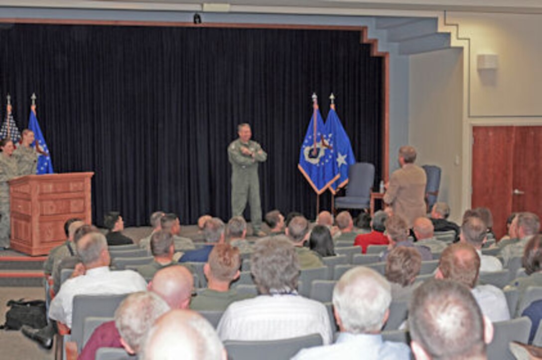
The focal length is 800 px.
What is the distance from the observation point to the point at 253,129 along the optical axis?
502 inches

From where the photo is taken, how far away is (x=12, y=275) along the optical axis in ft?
28.5

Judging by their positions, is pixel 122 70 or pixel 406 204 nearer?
pixel 406 204

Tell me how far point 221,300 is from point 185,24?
27.5 ft

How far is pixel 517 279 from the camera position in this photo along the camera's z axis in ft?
15.0

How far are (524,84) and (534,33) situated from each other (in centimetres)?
70

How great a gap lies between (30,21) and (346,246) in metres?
6.46

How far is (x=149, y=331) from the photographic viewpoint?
202 centimetres

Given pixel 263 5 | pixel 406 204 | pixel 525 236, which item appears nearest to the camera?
pixel 525 236

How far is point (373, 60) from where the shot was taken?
42.2ft

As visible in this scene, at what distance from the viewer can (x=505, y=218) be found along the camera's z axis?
11.1m

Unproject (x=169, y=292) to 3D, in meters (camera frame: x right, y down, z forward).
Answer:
(-0.44, 0.49, 3.50)

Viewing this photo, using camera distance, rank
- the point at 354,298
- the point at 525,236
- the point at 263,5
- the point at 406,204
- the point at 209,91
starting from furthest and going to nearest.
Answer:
the point at 209,91, the point at 263,5, the point at 406,204, the point at 525,236, the point at 354,298

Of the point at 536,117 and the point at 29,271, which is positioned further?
the point at 536,117

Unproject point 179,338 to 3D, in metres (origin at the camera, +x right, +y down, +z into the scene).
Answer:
(-0.21, 0.36, 1.83)

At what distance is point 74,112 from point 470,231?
8018 millimetres

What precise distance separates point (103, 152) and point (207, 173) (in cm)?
165

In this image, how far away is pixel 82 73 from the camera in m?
12.0

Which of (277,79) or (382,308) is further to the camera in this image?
(277,79)

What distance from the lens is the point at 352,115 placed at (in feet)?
42.4

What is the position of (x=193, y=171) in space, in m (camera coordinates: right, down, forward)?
(-1.23, -0.13, 12.70)

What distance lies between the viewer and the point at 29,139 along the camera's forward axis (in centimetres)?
949

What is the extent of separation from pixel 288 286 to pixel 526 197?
8.25 m
